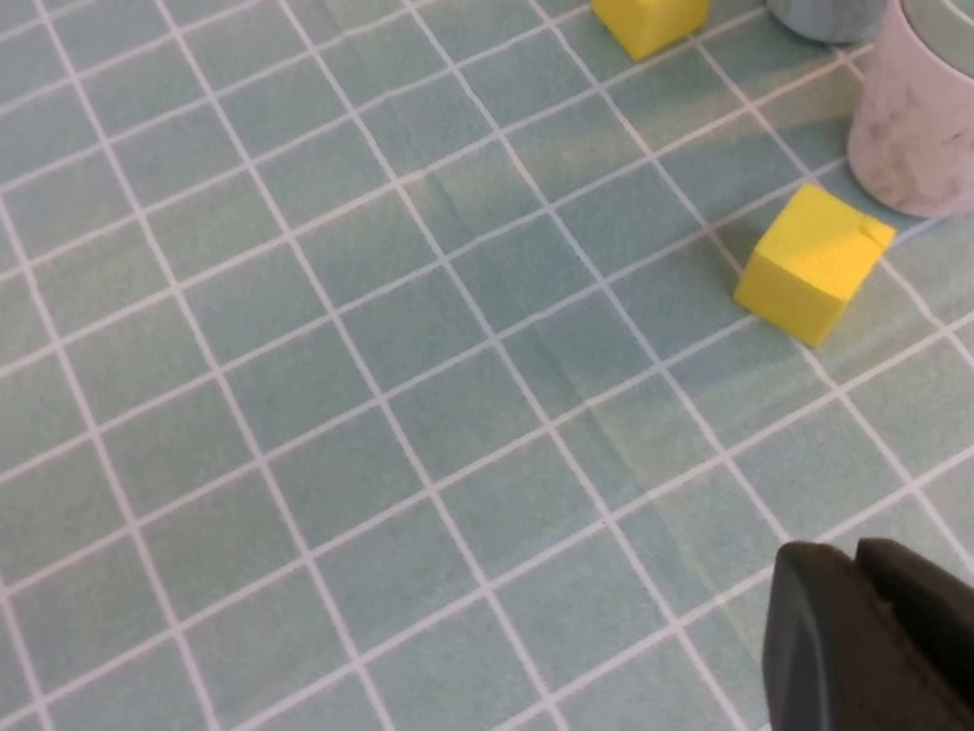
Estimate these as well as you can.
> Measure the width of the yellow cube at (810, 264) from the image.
Approximately 3.6 centimeters.
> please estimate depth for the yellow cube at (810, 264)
Approximately 31.3 centimeters.
